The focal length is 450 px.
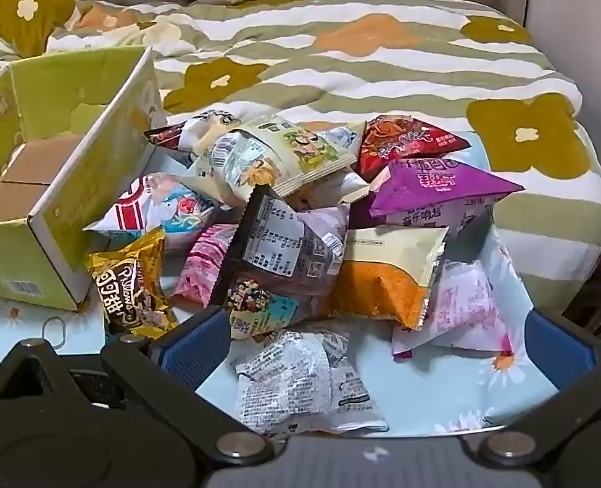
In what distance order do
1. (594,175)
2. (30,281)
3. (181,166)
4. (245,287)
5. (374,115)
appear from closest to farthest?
(245,287)
(30,281)
(181,166)
(594,175)
(374,115)

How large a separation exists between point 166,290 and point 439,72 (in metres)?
0.833

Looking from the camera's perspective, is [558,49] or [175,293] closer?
[175,293]

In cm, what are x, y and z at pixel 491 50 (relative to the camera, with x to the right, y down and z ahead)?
(48.0, -49.3, 102.9)

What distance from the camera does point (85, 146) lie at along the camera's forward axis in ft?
1.289

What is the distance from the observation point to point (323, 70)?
1.001 metres

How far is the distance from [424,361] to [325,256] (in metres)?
0.129

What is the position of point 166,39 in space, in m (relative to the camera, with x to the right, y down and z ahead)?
(-0.398, -0.563, 1.174)

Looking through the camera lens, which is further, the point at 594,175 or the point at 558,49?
the point at 558,49

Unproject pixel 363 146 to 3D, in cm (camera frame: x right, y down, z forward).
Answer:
(6.3, -9.9, 45.6)

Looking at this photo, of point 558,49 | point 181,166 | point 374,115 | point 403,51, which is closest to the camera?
point 181,166

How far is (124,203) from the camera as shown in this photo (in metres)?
0.425

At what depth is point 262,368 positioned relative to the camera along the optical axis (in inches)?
12.40

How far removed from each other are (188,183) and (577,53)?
3.858ft

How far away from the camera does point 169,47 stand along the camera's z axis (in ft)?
3.802

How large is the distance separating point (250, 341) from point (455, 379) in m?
0.162

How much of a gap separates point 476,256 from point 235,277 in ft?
0.766

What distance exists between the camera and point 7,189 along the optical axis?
0.540 m

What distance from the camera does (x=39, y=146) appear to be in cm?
59.2

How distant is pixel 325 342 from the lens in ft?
1.041

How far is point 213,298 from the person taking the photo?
0.310 metres

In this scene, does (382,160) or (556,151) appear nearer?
(382,160)

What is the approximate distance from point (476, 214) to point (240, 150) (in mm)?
217
